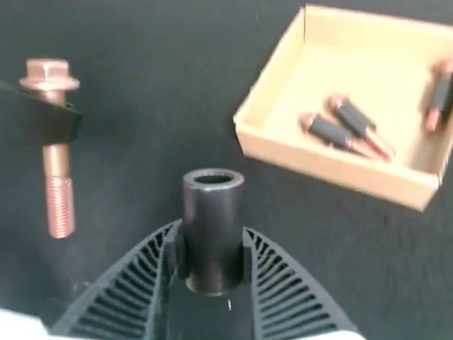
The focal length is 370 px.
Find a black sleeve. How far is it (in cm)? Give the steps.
Position in the image: (212, 215)
Edge pixels: (213, 168), (213, 295)
Size in pixels = 295 − 168 = 127 px
True size ≈ 4.2 cm
Distance = focal length × true size ÷ size in pixels = 370 × 4.2 ÷ 127 = 12.2 cm
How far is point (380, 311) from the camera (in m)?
0.24
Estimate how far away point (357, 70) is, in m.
0.36
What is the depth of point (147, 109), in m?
0.39
